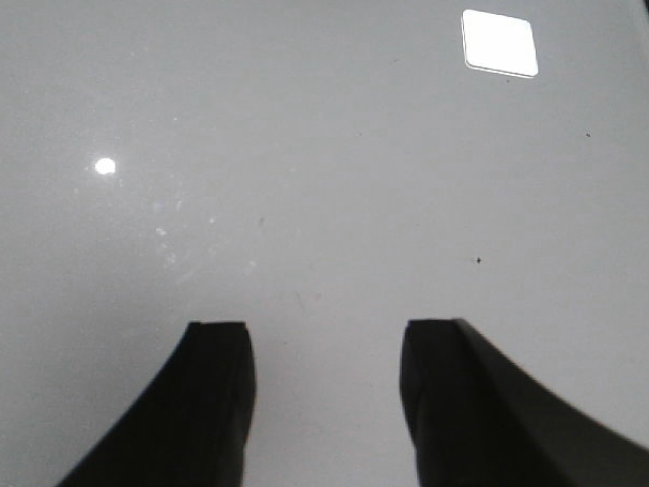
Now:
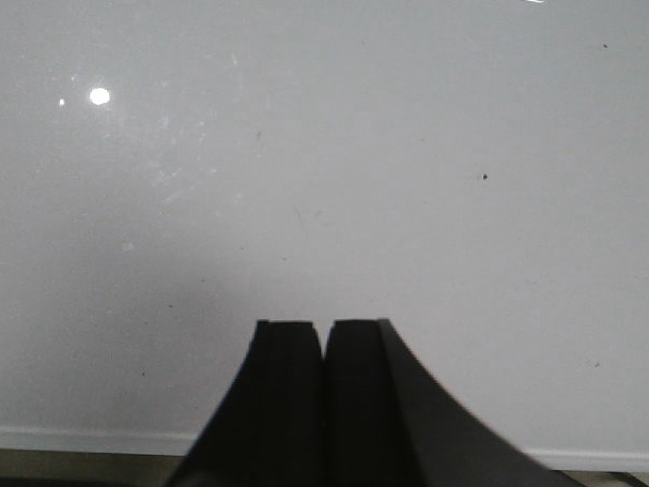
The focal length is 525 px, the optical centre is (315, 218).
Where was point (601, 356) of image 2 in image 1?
hidden
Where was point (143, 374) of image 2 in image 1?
hidden
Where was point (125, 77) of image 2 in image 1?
[137, 168]
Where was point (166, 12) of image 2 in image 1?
[177, 108]
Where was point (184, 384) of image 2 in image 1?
hidden
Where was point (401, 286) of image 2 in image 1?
hidden
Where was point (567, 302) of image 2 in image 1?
[564, 386]
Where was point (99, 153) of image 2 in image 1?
[110, 240]
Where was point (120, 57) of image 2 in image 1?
[133, 150]
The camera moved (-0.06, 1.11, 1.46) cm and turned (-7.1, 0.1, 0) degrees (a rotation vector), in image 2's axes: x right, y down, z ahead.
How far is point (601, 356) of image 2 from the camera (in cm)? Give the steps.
Match in image 1: hidden, so can't triangulate
Estimated depth ~ 32.1 cm
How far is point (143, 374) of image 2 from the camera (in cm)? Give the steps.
Match in image 1: hidden, so can't triangulate
Estimated depth ~ 27.4 cm
